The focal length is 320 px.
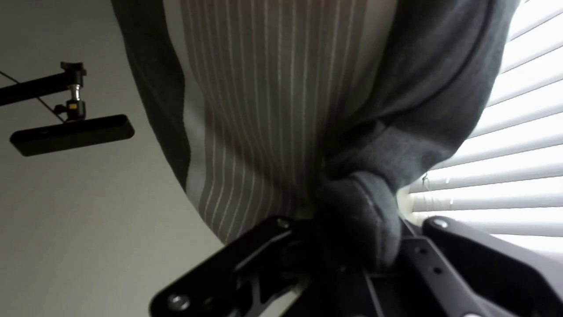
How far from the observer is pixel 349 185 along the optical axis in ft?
0.348

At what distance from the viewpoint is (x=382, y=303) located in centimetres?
8.5

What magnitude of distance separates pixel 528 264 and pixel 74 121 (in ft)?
2.012

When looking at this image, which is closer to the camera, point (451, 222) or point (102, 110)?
point (451, 222)

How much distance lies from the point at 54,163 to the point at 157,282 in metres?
0.478

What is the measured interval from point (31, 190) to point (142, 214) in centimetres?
29.7

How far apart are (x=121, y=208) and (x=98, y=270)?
19.4 cm

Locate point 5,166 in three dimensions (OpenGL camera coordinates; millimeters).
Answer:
(-758, -15, -881)

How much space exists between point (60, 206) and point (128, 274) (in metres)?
0.287

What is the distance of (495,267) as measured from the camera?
0.102m

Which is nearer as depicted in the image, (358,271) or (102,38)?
(358,271)

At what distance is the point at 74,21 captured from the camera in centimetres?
97.0

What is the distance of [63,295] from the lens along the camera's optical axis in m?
0.935

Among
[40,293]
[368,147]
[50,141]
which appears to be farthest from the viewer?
[40,293]

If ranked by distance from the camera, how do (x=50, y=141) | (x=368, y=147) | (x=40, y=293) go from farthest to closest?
1. (x=40, y=293)
2. (x=50, y=141)
3. (x=368, y=147)

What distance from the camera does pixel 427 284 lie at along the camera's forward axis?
8.3 centimetres

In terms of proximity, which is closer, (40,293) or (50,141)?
(50,141)

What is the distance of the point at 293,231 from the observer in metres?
0.118

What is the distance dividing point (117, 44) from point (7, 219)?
588mm

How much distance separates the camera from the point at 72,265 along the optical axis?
948mm

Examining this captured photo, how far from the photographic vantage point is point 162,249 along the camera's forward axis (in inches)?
41.63

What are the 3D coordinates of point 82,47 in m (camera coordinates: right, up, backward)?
(-0.604, 0.342, -0.974)

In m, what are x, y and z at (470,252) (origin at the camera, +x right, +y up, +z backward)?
(0.063, -0.031, -0.108)
